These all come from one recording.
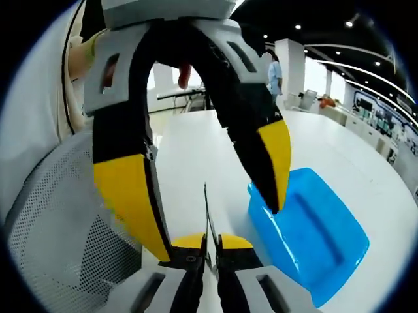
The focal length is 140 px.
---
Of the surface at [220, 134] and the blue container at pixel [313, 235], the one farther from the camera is the surface at [220, 134].
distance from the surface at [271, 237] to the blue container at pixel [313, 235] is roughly 3.3 in
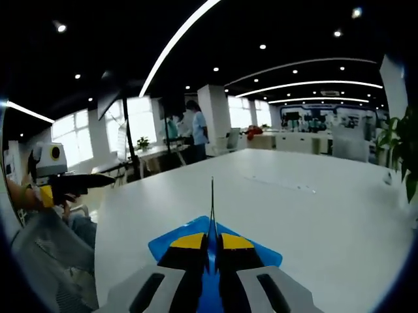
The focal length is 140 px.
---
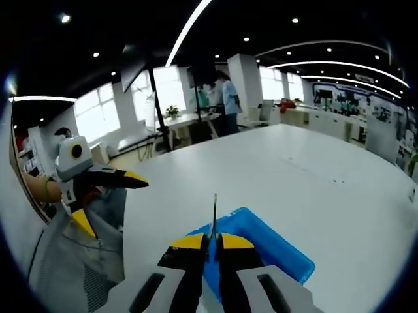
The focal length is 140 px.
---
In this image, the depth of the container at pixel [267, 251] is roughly 7.2 in.
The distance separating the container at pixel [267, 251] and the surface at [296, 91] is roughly 270.9 in.
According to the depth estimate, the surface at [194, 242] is 3.2 in from the camera.
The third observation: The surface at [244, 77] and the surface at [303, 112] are 73.6 in apart.
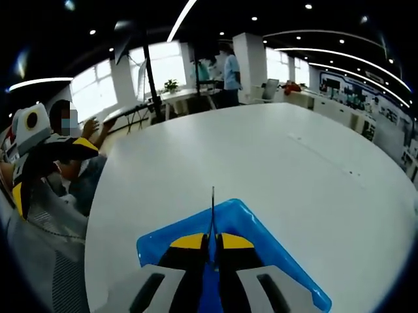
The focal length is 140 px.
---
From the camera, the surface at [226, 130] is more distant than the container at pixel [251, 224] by 12.7 in.
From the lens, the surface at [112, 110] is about 117.5 in away.
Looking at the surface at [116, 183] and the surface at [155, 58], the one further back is the surface at [155, 58].
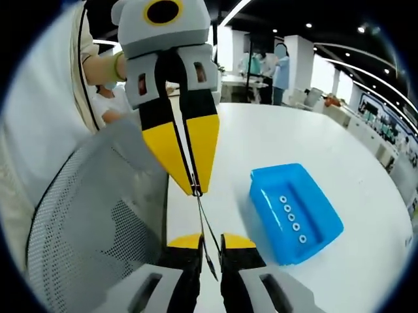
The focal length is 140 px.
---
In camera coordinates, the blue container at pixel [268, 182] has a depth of 9.8 in.
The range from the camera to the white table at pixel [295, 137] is 17.1 in.
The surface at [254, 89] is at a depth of 75.8 in.
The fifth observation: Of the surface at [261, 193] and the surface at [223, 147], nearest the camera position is the surface at [261, 193].
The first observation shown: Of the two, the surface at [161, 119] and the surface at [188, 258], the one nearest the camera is the surface at [188, 258].
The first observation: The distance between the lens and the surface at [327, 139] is 15.6 in.
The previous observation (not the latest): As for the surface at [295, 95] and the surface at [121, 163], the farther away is the surface at [295, 95].
